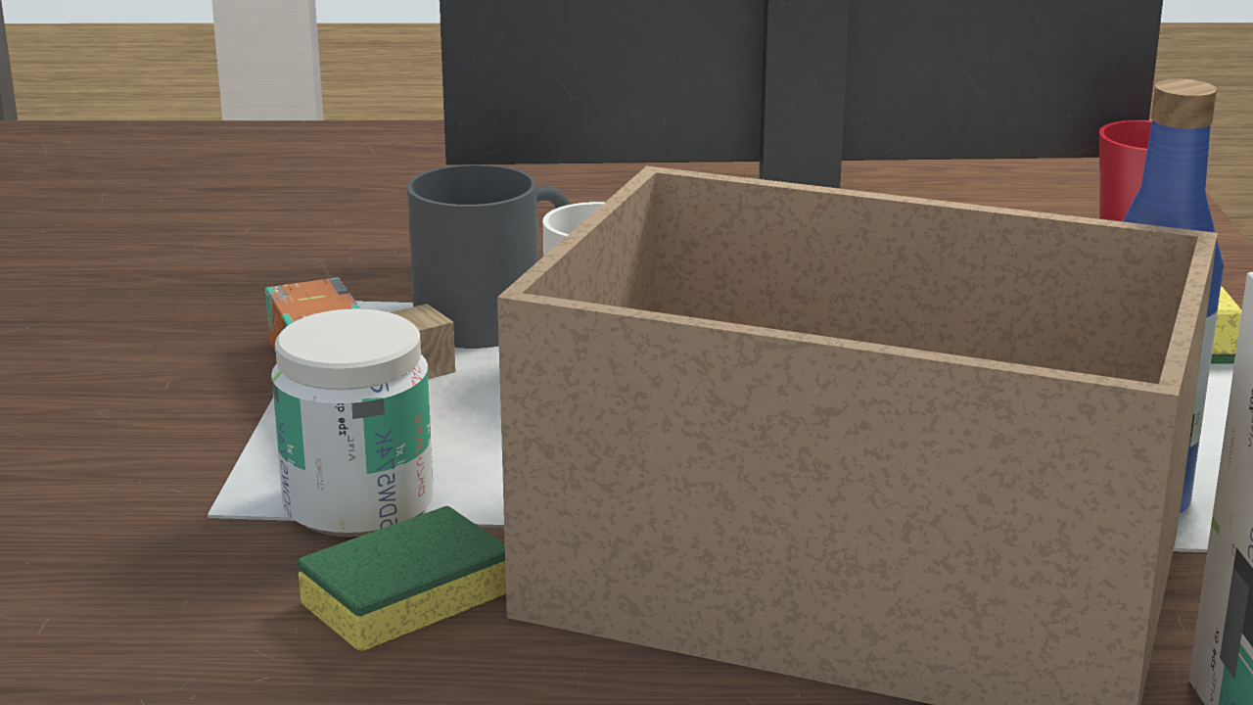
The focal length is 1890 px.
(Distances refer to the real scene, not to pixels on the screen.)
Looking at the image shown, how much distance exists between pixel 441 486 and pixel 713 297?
0.603 ft

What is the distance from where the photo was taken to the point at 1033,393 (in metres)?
0.784

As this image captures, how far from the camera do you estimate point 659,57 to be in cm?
131.5

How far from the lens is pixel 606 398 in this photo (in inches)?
33.79

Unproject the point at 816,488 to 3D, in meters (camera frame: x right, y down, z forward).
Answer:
(0.084, 0.060, 0.838)

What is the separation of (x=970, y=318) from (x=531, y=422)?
0.255 meters

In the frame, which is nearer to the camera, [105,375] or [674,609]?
[674,609]

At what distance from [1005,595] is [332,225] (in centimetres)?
75.5

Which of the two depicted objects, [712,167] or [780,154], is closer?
[780,154]

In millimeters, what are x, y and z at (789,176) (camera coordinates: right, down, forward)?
(114, -123, 1326)

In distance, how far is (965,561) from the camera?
0.826 meters

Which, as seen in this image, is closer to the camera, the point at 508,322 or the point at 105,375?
the point at 508,322

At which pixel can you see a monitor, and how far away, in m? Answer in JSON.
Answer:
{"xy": [790, 80], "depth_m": 1.298}

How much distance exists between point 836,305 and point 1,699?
46.3 cm

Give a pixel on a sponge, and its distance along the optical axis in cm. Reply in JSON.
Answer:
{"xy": [402, 577], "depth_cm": 91.5}

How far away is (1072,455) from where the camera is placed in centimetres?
78.9

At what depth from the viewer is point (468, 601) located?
0.933m

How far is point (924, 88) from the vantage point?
133.1cm

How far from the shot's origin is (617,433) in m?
0.863
